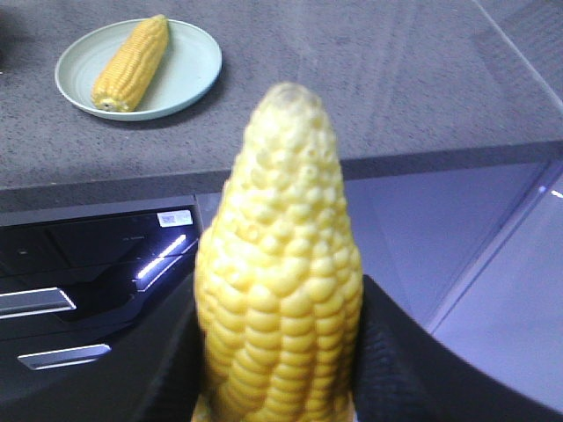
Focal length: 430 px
Query: how far away is the spot at (493, 269) from the camera in this shot
Use mm. No need to be exact. Reply in plain English.
Result: Its depth is about 743 millimetres.
Query: Need depth of the spot at (210, 31) from the camera. Use mm. No need to be exact. Reply in plain English.
Result: Close to 625 millimetres.
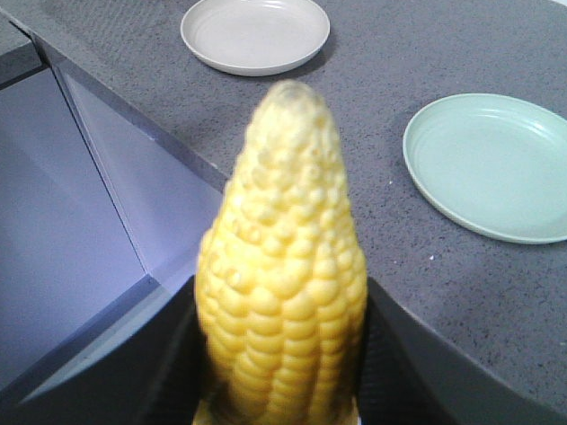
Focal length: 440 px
Query: how far away is the spot at (359, 219) from the camera in this shot
Use mm. No need to be exact. Reply in plain English.
Result: Its depth is about 421 millimetres.
Query: Need depth of the spot at (459, 186) from the camera. Use mm. No need to be exact. Reply in plain English.
Result: Close to 437 millimetres.
